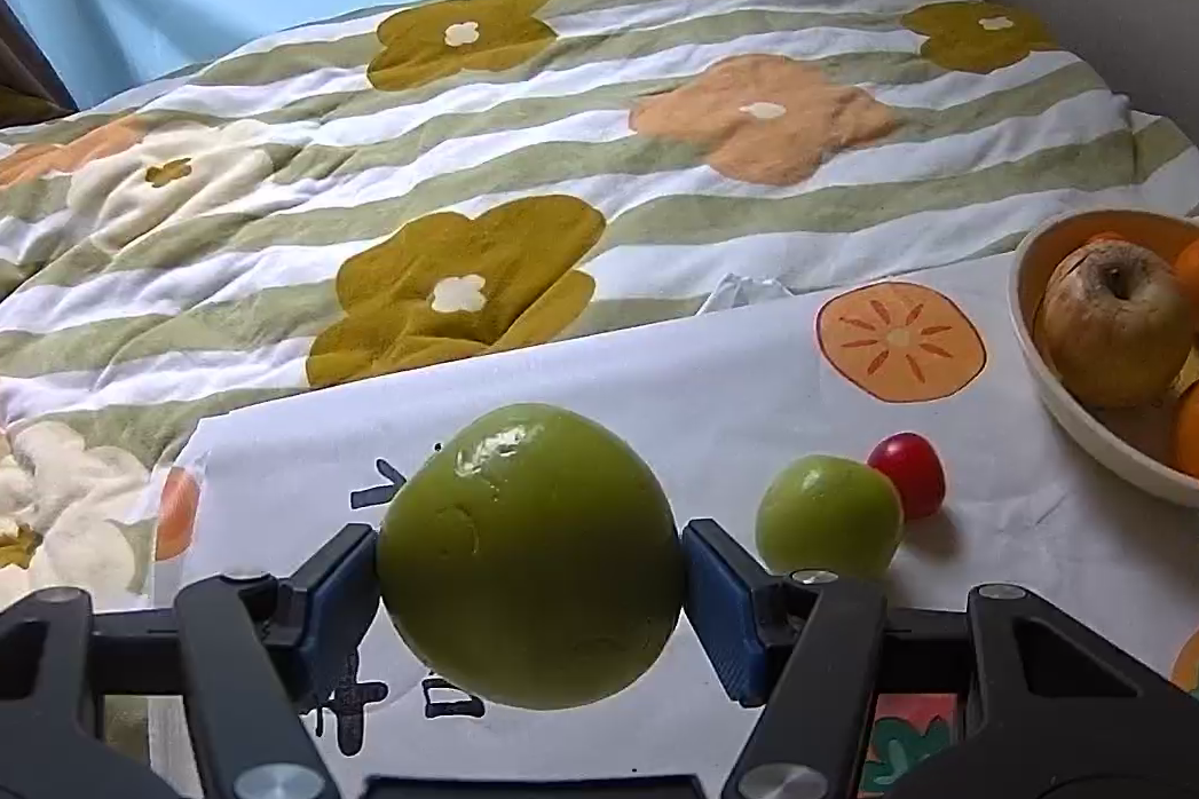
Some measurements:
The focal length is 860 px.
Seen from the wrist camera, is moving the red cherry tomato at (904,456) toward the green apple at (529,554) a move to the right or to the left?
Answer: left
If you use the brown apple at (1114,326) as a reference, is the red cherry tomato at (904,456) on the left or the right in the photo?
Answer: left
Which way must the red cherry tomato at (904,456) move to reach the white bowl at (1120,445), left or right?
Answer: right
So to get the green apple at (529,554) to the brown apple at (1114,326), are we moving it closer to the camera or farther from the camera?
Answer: farther
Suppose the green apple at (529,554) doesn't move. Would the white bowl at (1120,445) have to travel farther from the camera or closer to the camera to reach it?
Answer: closer
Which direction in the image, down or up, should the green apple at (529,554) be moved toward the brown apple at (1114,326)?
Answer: up
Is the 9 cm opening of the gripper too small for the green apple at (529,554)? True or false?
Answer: false
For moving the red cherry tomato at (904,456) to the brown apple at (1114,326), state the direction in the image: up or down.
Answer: up
